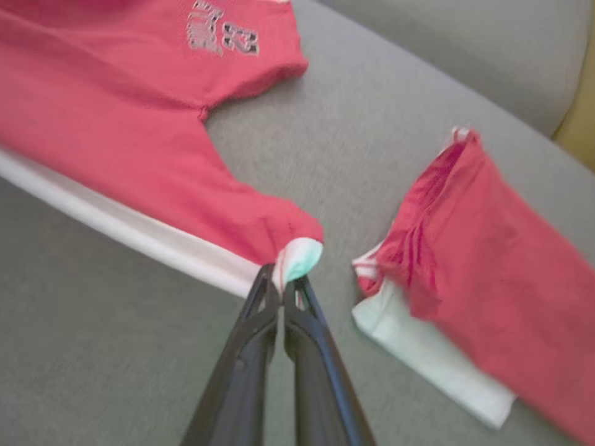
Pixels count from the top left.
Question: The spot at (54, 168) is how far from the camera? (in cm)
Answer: That's 16.4 cm.

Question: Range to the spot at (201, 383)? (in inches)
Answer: Looks like 7.1 in.

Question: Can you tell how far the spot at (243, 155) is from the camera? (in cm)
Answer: About 24.0 cm from the camera.

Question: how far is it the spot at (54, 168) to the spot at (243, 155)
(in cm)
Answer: It's about 12.3 cm.

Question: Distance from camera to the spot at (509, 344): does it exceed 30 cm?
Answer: No.

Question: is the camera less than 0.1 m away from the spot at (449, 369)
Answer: No.

